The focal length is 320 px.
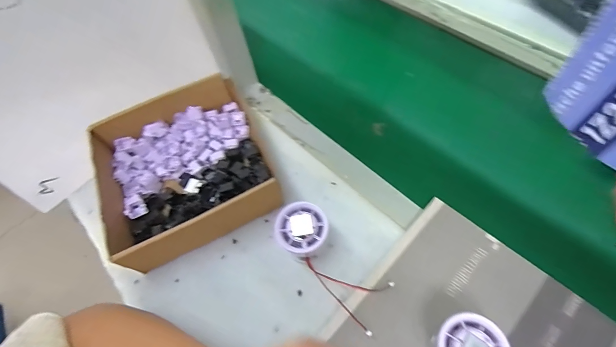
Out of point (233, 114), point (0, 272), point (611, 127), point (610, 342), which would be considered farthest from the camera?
point (0, 272)

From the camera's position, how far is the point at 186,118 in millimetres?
462

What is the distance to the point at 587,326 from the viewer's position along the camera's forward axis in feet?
1.04

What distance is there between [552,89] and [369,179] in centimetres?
27.0

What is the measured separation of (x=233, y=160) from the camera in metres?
0.44

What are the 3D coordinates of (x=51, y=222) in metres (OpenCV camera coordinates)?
(-1.202, 0.231, 1.489)

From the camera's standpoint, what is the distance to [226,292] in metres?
0.38

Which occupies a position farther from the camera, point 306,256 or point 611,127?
point 306,256

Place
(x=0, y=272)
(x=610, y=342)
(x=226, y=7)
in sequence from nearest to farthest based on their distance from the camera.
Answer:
(x=610, y=342), (x=226, y=7), (x=0, y=272)

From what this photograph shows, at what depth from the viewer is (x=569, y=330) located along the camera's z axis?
316 mm

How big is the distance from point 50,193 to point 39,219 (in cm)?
132.1

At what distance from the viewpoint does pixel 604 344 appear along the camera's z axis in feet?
1.00

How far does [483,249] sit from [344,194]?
0.568ft

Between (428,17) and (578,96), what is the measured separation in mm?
489

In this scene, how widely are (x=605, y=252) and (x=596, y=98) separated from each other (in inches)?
12.77

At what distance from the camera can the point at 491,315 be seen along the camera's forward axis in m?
0.33

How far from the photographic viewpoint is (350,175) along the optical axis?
44.1cm

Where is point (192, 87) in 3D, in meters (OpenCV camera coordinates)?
(-0.164, -0.122, 0.453)

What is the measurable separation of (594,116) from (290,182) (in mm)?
318

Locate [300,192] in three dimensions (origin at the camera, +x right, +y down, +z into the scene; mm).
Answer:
(-10, 25, 421)

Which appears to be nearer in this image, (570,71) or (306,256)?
(570,71)

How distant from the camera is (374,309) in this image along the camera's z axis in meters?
0.34

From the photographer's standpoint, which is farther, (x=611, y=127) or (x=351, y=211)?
(x=351, y=211)
